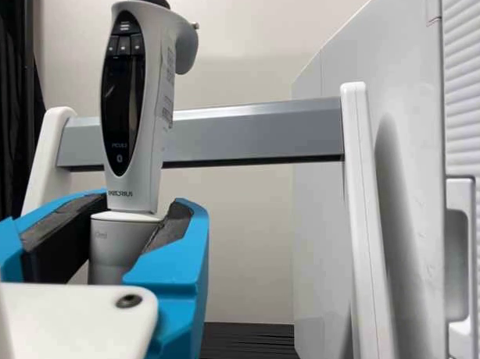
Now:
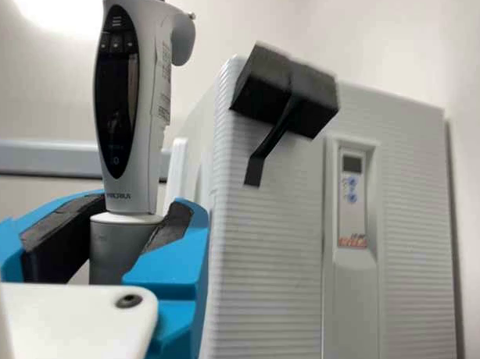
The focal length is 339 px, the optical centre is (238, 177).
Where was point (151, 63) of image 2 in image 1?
moved
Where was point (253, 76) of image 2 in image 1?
out of view
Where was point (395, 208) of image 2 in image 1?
out of view
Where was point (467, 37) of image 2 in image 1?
out of view
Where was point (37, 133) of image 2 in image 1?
hidden
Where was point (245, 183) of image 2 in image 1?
out of view
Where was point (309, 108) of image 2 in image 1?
out of view
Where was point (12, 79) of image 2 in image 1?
[90, 41]
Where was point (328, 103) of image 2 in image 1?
out of view
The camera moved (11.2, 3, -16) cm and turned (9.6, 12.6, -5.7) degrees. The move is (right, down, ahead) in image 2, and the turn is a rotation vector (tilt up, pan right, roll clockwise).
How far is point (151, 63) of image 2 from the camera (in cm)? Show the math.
In image 1: it moved, so can't triangulate
Estimated depth ≈ 11.4 cm
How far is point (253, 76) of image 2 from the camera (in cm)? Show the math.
In image 1: out of view, so can't triangulate
Estimated depth ≈ 31.6 cm
